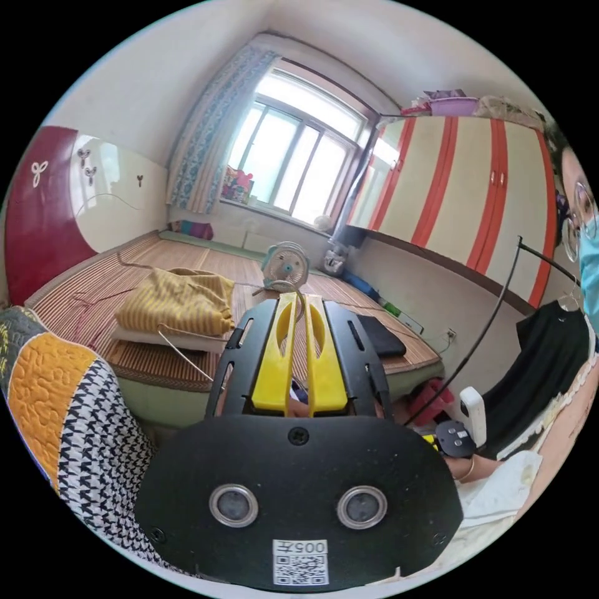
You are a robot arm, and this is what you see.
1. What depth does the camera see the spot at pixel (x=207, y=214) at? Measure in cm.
143.9
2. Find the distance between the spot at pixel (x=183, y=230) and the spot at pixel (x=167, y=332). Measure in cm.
156.5
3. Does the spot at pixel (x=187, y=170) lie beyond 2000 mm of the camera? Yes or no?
no
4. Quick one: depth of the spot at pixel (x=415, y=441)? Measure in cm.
4.1
